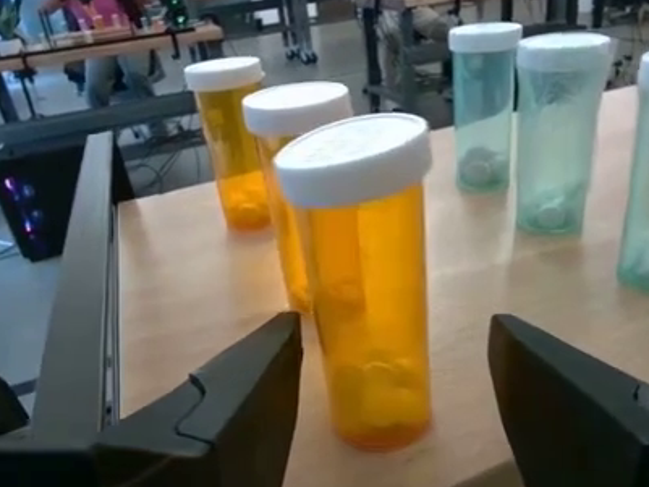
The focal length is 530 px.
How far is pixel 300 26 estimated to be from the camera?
4.224 m

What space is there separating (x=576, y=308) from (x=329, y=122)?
0.261 feet

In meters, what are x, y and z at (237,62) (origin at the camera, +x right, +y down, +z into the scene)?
(-0.030, -0.063, 0.186)

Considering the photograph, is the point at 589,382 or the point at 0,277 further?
the point at 0,277

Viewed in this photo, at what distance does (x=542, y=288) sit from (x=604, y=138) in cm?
13.8

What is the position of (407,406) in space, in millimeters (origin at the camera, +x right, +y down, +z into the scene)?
(17, 33, 104)

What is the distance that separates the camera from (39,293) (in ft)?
6.742

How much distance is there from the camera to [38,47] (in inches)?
105.01

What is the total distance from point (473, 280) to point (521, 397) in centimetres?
6.5

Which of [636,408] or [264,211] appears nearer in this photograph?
[636,408]

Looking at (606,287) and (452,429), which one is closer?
(452,429)

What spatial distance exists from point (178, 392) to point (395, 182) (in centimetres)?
4.4

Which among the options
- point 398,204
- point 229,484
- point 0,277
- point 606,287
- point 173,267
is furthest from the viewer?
point 0,277

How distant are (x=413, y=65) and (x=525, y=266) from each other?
10.692ft

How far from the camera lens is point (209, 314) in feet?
0.529

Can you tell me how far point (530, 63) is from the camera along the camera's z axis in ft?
0.488

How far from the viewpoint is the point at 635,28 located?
447.6cm

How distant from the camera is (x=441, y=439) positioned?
0.341ft

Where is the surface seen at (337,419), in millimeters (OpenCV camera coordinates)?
(3, 37, 108)

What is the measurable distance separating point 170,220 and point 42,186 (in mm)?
2568

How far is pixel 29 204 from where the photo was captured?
2.494m

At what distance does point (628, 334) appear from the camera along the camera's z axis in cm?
12.1

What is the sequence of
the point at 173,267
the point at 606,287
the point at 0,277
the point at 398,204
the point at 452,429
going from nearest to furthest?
1. the point at 398,204
2. the point at 452,429
3. the point at 606,287
4. the point at 173,267
5. the point at 0,277
